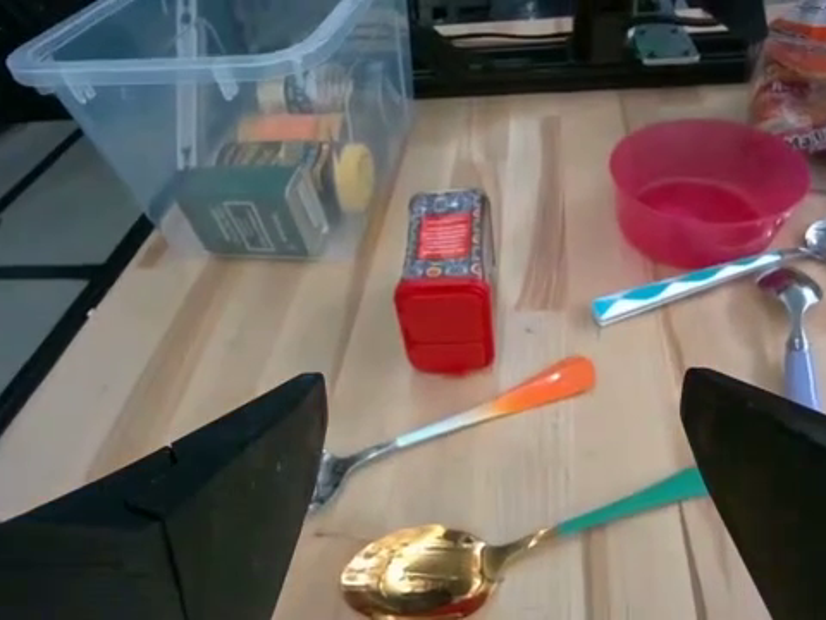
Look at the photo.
After the wrist spins the camera 180 degrees about its viewing axis, where does the striped teal-and-white handle at <637, 300> appear, left or right?
=> left
Does dragging the striped teal-and-white handle at <637, 300> leftward take it away from the middle of the image?
=> no
